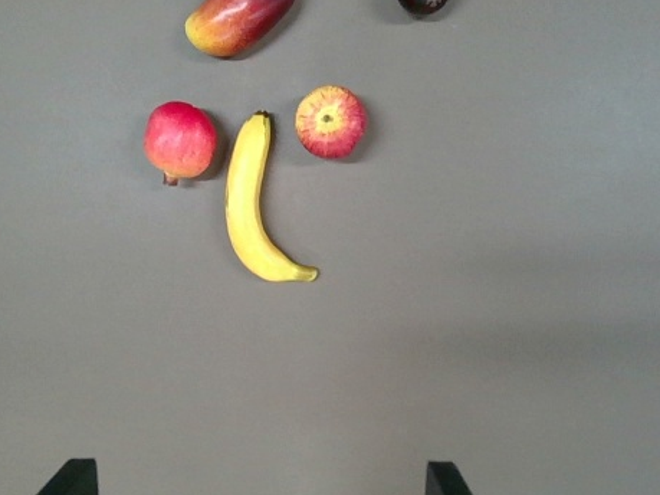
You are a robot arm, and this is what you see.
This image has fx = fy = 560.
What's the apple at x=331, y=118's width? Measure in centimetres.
7.0 cm
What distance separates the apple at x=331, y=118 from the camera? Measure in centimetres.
55.2 cm
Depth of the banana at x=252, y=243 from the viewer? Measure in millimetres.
610 mm
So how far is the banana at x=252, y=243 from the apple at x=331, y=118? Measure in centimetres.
15.7 cm
